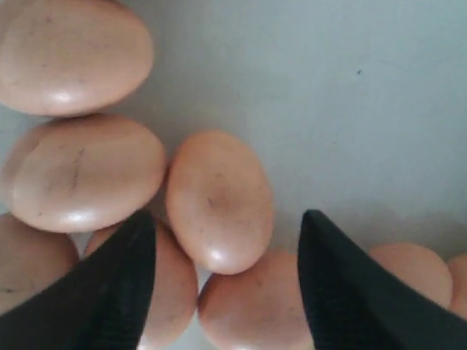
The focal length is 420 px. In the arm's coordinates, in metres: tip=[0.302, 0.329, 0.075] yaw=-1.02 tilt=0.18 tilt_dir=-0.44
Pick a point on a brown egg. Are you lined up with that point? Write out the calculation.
Brown egg: pixel (52, 51)
Where the gripper would land: (216, 198)
Offset right in the picture ≈ -0.050 m
Offset up in the picture ≈ 0.051 m
Picture right, in the arm's axes = (cos(yaw), sin(yaw)) = (cos(-1.02), sin(-1.02)) = (0.523, -0.852)
Picture up, in the arm's axes = (-sin(yaw), cos(yaw)) = (0.852, 0.523)
Move = offset right · picture right + offset up · picture up = -0.050 · (0.523, -0.852) + 0.051 · (0.852, 0.523) = (0.017, 0.069) m
Goal = tip + move = (0.302, 0.329) + (0.017, 0.069) = (0.319, 0.398) m
Length of the move = √(0.017² + 0.069²) = 0.071 m
Lined up (within 0.02 m)? 0.071 ≥ 0.02, so no
